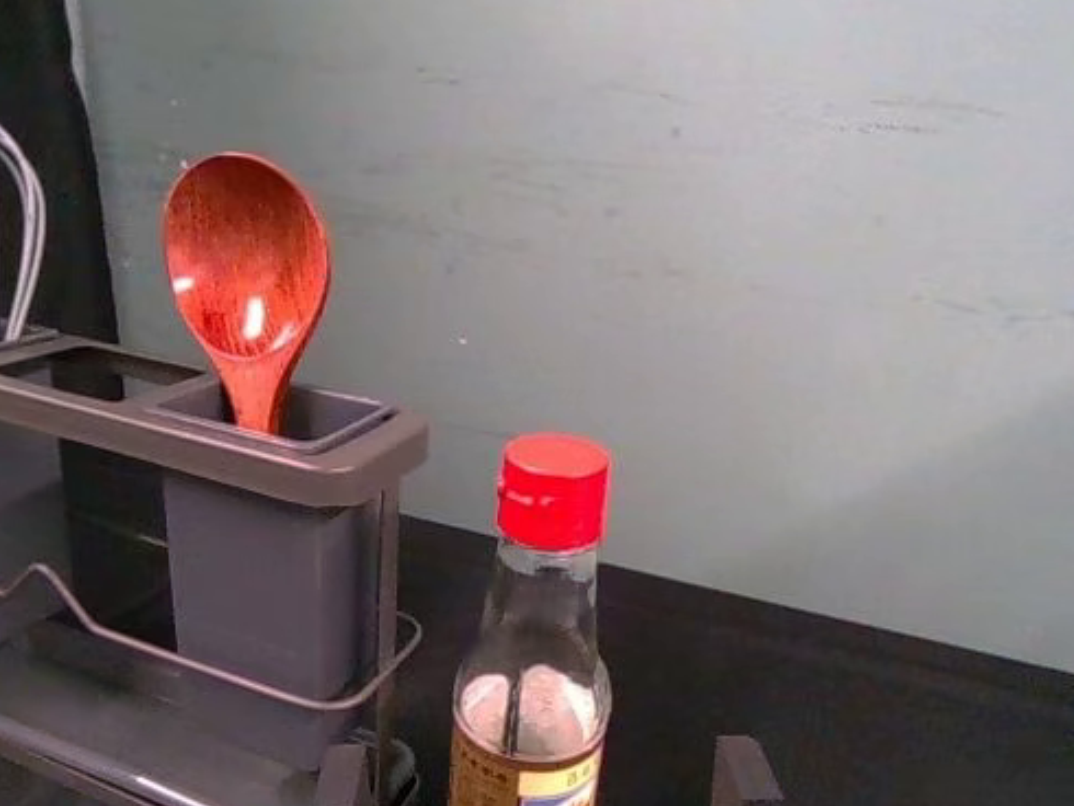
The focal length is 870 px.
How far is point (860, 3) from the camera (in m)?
0.65
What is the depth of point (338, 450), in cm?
24.8
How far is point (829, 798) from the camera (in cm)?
36.2
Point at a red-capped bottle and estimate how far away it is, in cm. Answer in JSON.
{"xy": [531, 684], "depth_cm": 24.1}
